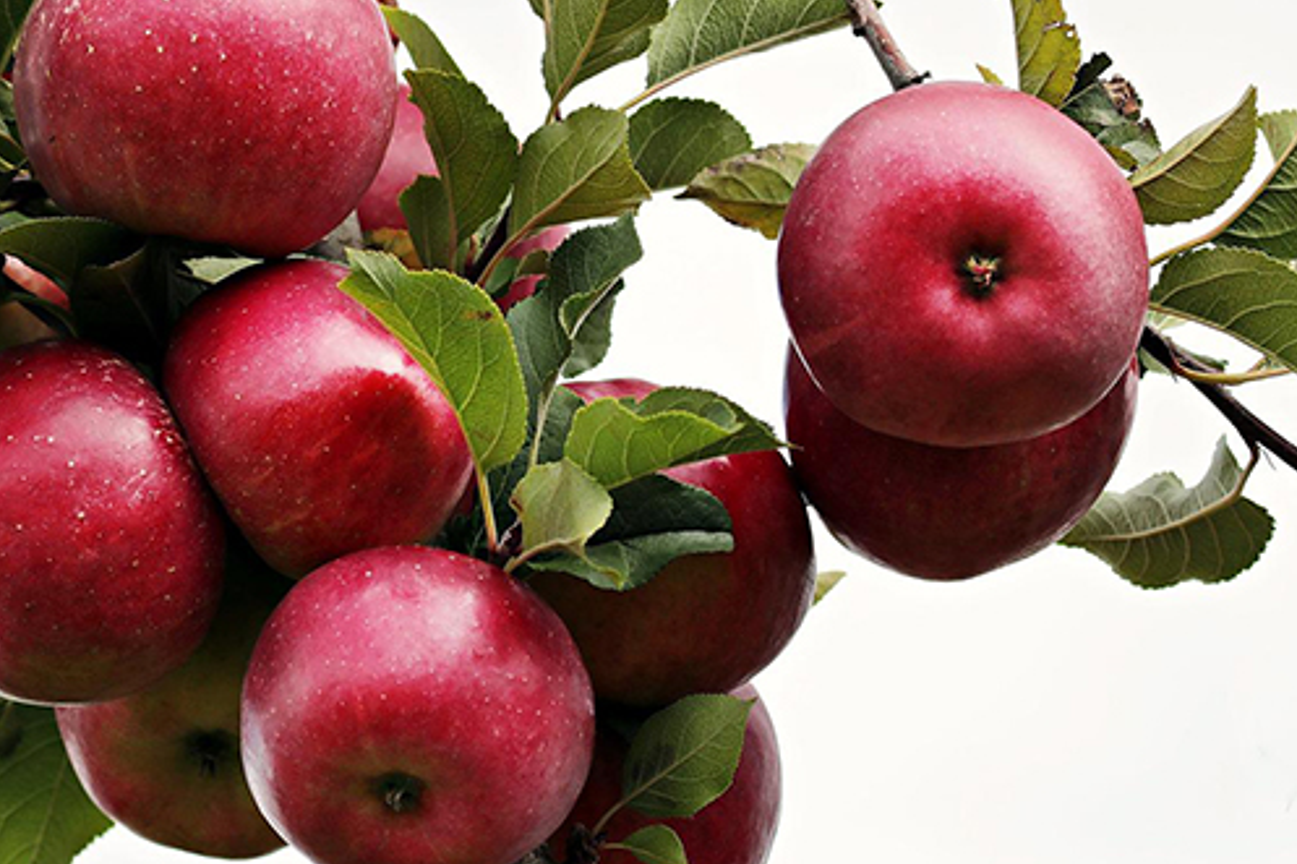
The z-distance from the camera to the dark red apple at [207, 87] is 61.0 cm.
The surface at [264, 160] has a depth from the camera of 61.7 cm.
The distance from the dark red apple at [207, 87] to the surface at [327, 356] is 6.0 cm.
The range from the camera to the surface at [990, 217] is 60.2 cm.
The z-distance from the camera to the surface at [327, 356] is 61.4 cm.
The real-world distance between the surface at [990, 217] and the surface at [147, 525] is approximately 18.1 cm.
